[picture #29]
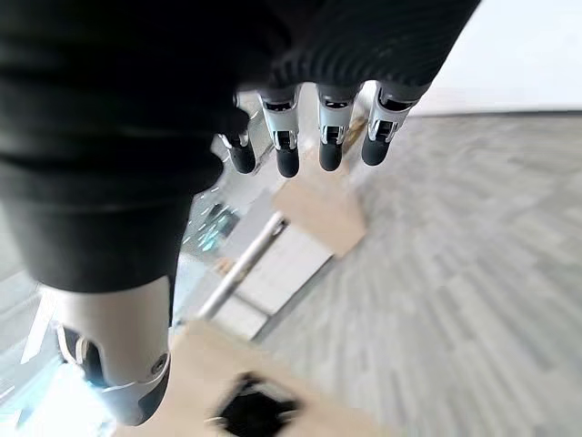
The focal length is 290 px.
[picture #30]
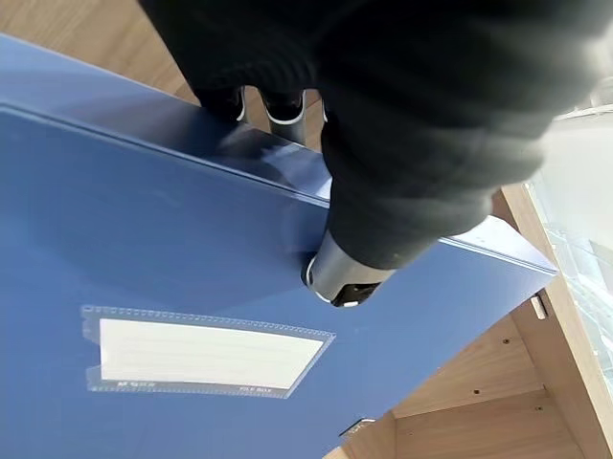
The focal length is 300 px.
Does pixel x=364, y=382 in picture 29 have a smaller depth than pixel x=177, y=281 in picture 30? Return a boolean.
False
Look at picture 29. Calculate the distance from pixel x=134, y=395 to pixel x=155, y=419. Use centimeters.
12.3 cm
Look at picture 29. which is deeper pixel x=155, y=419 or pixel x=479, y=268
Pixel x=479, y=268
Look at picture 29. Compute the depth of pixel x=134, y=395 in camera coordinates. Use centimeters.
7.9 cm
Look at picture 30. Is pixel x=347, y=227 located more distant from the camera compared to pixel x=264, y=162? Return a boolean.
False
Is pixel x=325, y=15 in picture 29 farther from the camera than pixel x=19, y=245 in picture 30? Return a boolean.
False
